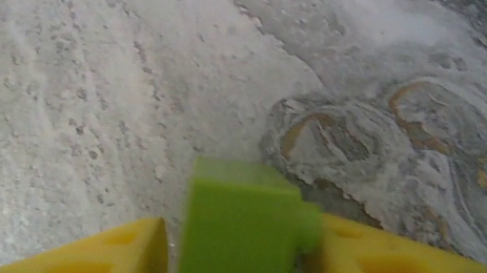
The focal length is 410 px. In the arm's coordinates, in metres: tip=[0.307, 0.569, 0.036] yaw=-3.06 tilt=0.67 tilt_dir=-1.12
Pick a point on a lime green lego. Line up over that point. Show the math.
Lime green lego: pixel (235, 247)
Spot straight below the gripper: (235, 234)
Error right in the image: about 0.005 m
Error up in the image: about 0.003 m
Image right, in the arm's axes = (cos(yaw), sin(yaw)) = (cos(-3.06), sin(-3.06)) = (-0.997, -0.082)
Image up, in the arm's axes = (-sin(yaw), cos(yaw)) = (0.082, -0.997)
Move = error right * image right + error up * image up = 0.005 * (-0.997, -0.082) + 0.003 * (0.082, -0.997) = (-0.005, -0.003) m
Target = tip + move = (0.307, 0.569) + (-0.005, -0.003) = (0.302, 0.566) m
Distance to move = sqrt((-0.005)^2 + (-0.003)^2) = 0.006 m
Lined up before moving (within 0.02 m)? 0.006 < 0.02, so yes
